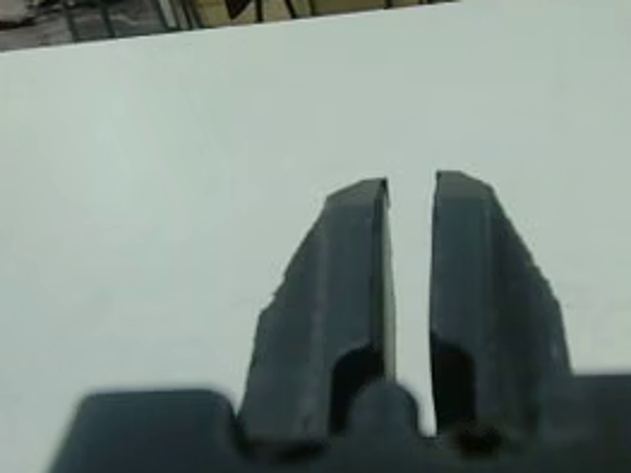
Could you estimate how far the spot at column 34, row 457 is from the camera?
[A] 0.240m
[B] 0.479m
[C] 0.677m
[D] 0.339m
[A]
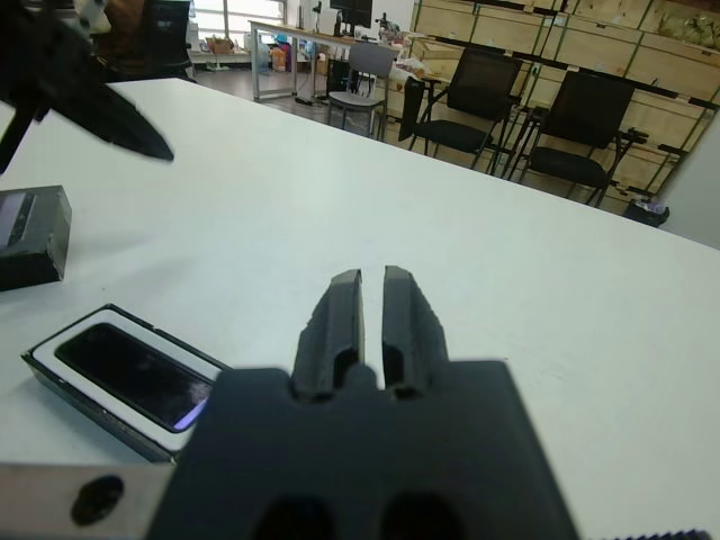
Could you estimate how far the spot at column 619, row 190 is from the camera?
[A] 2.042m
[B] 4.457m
[A]
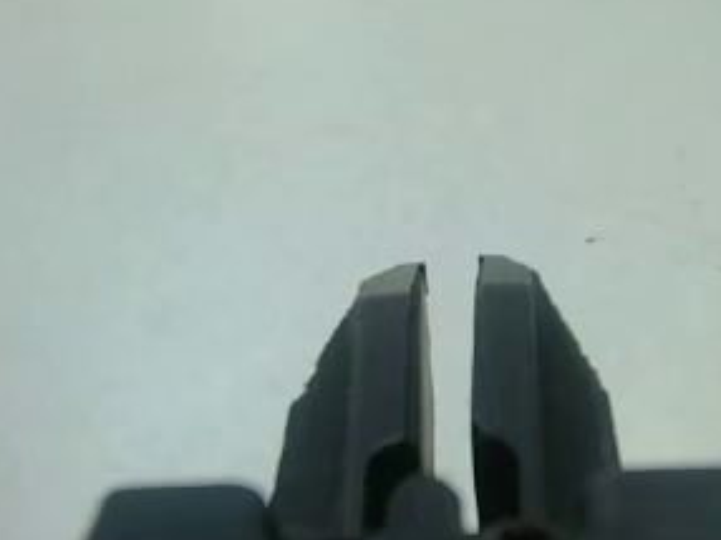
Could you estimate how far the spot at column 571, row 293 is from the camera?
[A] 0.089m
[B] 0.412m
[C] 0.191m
[C]
